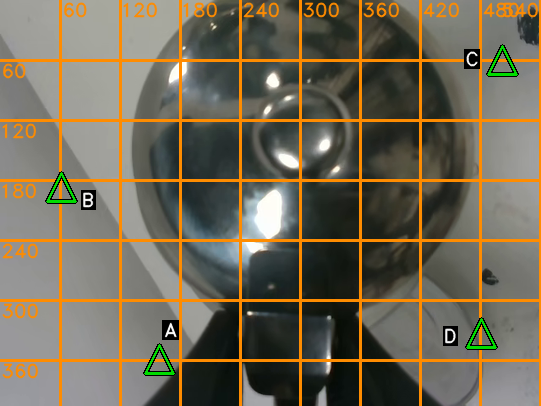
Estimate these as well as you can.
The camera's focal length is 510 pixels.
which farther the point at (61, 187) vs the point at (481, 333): point at (61, 187)
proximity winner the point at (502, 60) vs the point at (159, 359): point at (502, 60)
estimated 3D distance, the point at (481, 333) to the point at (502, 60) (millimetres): 130
